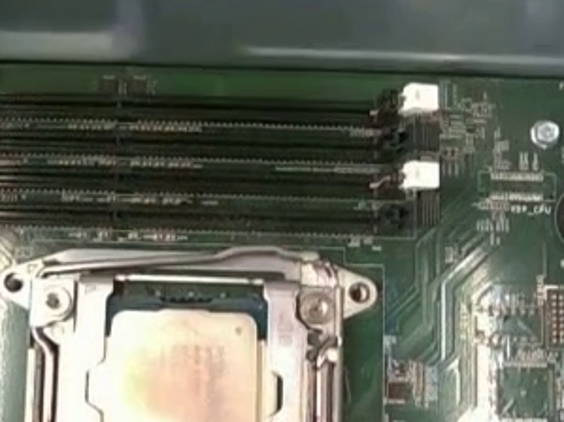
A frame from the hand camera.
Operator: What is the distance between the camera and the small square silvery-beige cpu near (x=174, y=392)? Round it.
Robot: Approximately 7in.
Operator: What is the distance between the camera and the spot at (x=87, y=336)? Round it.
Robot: Approximately 7in.
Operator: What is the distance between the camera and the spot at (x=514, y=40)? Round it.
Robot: Approximately 8in.
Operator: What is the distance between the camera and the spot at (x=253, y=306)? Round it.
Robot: Approximately 8in.
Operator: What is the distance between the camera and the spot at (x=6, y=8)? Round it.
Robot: Approximately 7in.
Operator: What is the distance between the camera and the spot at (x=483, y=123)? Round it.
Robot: Approximately 9in.
